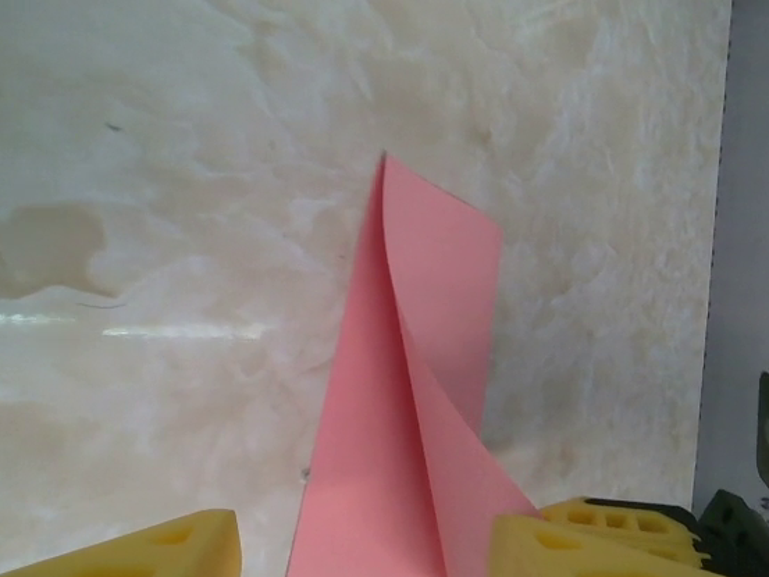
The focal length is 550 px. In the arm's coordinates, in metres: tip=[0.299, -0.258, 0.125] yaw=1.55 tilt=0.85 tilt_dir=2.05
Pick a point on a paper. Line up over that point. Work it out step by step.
Paper: pixel (405, 494)
Spot straight below the gripper: (117, 424)
Error right in the image ≈ 0.132 m
Error up in the image ≈ -0.055 m
Image right, in the arm's axes = (cos(yaw), sin(yaw)) = (cos(1.55), sin(1.55)) = (0.021, 1.000)
Image up, in the arm's axes = (-sin(yaw), cos(yaw)) = (-1.000, 0.021)
Move = error right · image right + error up · image up = 0.132 · (0.021, 1.000) + (-0.055) · (-1.000, 0.021) = (0.058, 0.131) m
New position = tip + move = (0.299, -0.258) + (0.058, 0.131) = (0.357, -0.127) m
Length of the move = √(0.058² + 0.131²) = 0.143 m
Already lined up (within 0.02 m)? 0.143 ≥ 0.02, so no
